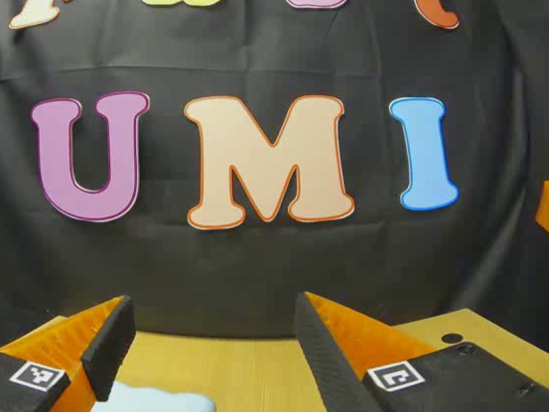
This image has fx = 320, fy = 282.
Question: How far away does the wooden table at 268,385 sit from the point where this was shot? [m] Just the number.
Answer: 0.500

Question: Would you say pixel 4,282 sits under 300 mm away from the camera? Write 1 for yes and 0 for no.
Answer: 0

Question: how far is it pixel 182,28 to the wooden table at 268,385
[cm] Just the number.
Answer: 84.2

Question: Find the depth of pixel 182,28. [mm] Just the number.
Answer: 570

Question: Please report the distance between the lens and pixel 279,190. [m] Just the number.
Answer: 0.631

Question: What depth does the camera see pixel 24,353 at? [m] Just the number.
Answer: 0.070

